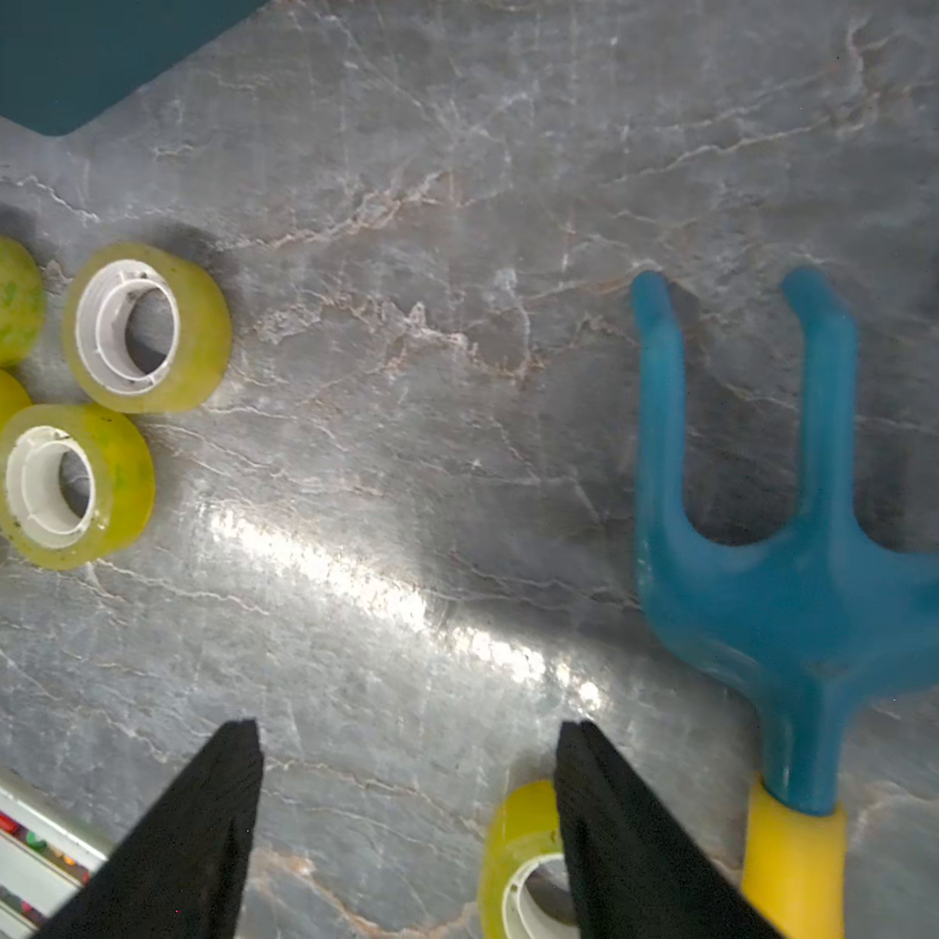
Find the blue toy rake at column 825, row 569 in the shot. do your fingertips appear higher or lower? lower
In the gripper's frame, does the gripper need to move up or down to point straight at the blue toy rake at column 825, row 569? up
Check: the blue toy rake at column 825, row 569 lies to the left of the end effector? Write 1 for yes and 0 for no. 0
